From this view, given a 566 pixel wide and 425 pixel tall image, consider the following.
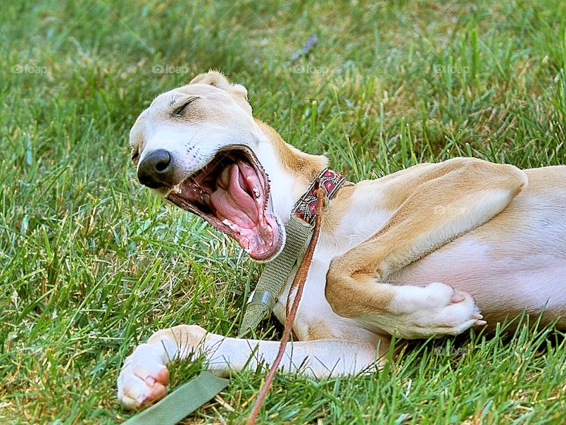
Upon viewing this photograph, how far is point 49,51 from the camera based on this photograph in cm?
650

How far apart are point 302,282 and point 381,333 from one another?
0.34 metres

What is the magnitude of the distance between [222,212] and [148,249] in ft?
2.25

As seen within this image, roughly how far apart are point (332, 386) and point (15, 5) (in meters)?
5.59

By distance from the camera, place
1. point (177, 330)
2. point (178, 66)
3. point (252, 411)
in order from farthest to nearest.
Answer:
point (178, 66) > point (177, 330) > point (252, 411)

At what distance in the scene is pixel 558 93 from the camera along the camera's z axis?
14.5 ft

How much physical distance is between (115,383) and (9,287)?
887mm

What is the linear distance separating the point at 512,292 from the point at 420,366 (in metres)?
0.41

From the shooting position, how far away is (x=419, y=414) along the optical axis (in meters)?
2.58

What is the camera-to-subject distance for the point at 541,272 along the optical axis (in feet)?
9.63

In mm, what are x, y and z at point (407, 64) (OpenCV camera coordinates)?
(775, -922, 5296)

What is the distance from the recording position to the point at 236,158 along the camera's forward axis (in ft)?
11.3

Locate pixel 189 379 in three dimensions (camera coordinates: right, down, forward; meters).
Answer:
(-0.31, 0.56, 2.85)

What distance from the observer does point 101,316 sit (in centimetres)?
336

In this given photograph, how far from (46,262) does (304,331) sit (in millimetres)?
1209

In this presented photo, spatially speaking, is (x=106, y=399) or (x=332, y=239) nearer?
(x=106, y=399)

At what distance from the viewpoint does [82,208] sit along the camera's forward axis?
4.29 m

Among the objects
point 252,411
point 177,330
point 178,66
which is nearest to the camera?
point 252,411

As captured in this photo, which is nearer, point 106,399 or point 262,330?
point 106,399

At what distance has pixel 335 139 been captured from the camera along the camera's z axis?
4629 mm

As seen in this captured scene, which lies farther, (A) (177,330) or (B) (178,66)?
(B) (178,66)

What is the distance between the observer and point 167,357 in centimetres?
287

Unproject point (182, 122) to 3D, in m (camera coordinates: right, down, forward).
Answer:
(-0.41, -0.36, 3.44)
